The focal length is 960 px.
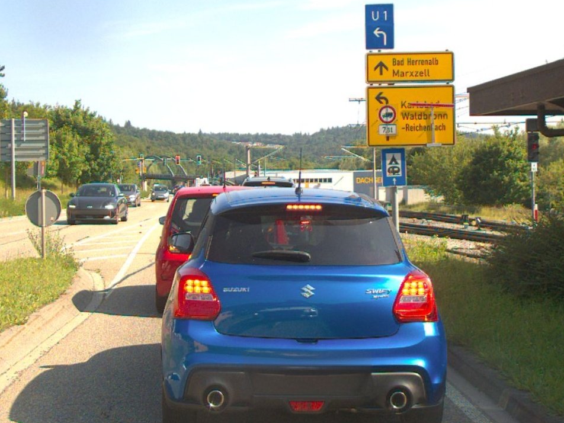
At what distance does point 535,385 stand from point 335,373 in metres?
1.94

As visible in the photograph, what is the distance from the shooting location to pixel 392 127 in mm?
19613

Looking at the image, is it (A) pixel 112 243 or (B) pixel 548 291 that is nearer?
(B) pixel 548 291

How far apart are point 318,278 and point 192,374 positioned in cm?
89

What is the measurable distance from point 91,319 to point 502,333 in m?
4.56

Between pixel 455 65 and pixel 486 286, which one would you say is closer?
pixel 486 286

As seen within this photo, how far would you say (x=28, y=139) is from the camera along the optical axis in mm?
59473

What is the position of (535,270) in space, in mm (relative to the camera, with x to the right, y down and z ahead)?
(2937, 648, 11343)

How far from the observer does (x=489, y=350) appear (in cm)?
798

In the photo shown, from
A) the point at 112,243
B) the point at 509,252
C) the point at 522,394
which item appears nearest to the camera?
the point at 522,394

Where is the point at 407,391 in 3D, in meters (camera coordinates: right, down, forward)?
(0.71, 0.97, 5.52)

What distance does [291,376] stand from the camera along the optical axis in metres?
5.46

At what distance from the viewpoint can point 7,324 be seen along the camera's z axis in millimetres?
9038

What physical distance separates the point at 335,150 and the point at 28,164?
159 feet

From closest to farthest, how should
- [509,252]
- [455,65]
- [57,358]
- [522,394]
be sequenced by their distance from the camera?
1. [522,394]
2. [57,358]
3. [509,252]
4. [455,65]

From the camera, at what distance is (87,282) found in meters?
13.9

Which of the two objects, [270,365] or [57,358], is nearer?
[270,365]

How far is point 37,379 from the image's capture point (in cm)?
746

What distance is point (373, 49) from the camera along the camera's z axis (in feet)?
64.6

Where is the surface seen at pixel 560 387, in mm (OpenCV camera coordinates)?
(1874, 1127, 6605)

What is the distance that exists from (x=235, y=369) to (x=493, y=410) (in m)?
2.24

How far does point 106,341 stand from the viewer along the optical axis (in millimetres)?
9221

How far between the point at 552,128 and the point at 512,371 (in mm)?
7852
